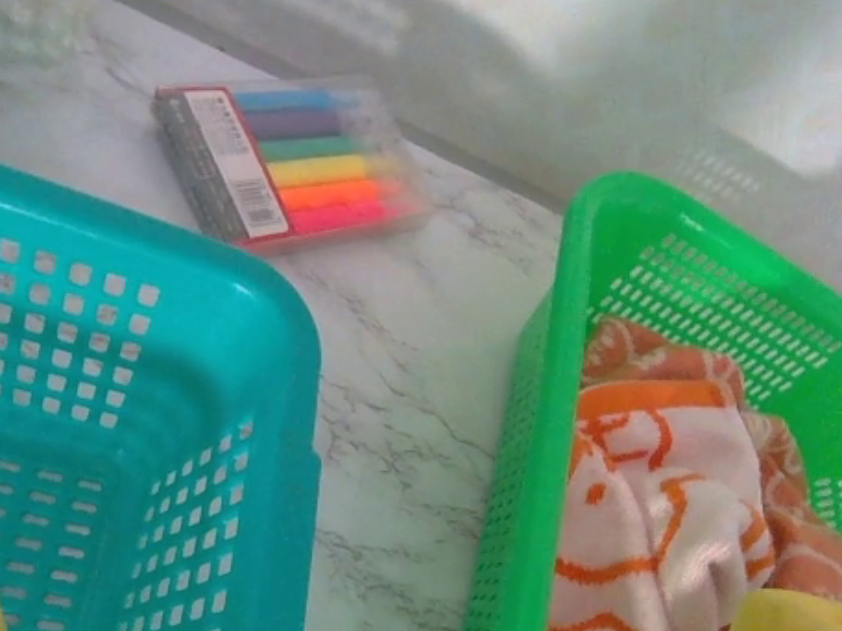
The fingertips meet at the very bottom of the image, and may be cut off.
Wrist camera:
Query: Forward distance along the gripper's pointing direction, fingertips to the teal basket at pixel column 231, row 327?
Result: Roughly 0.141m.
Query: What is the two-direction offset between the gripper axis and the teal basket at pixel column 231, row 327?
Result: 0.044m left / 0.021m down.
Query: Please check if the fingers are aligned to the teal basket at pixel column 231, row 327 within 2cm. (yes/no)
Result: no
